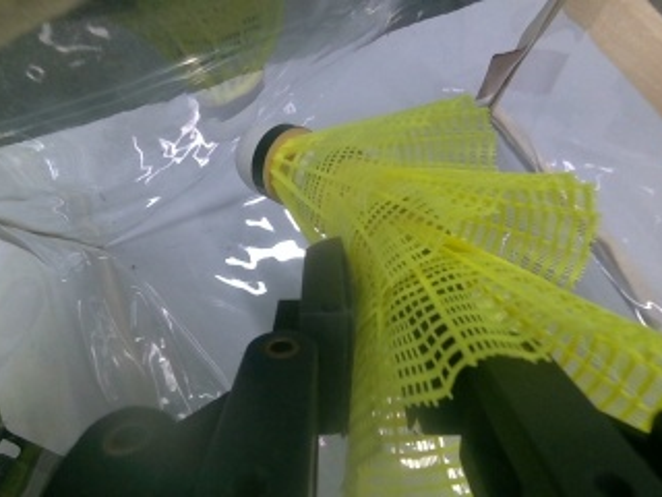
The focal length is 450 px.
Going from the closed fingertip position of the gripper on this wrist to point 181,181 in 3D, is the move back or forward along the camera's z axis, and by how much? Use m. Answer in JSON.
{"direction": "forward", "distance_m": 0.133}

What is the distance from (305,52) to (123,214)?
0.495 ft

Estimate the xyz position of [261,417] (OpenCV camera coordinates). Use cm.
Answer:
(-0.9, 2.1, 5.7)

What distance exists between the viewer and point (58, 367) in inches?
8.07

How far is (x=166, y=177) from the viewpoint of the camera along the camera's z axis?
0.808 ft

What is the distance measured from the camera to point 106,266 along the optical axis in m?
0.222

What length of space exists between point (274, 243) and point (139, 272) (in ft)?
0.224

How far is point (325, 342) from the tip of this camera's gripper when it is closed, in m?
0.037

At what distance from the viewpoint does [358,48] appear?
0.952 ft

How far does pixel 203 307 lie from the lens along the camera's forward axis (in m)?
0.219

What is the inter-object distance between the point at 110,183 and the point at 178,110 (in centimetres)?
5.9

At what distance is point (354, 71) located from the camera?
28.3cm

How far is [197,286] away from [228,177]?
64 mm

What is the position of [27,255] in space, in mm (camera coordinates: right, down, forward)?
(-153, 4, 224)

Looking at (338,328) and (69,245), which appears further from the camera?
(69,245)

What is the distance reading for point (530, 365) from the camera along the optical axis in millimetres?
66

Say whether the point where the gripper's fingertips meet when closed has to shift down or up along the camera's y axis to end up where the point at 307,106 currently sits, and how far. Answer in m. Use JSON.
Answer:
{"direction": "up", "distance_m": 0.092}

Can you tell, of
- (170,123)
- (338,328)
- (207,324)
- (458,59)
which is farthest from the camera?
(458,59)

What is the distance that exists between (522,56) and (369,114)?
0.286 feet

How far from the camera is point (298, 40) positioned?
11.22 inches

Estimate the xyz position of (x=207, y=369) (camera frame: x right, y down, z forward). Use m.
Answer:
(-0.057, 0.056, 0.206)

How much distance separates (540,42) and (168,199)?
20.8 cm

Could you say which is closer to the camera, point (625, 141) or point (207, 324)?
point (207, 324)

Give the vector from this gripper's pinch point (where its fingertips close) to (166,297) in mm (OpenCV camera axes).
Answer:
(-89, 17, 107)

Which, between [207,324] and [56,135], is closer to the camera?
[207,324]

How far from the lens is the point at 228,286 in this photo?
0.223m

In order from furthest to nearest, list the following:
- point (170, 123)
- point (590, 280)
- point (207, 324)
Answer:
point (170, 123) > point (590, 280) > point (207, 324)
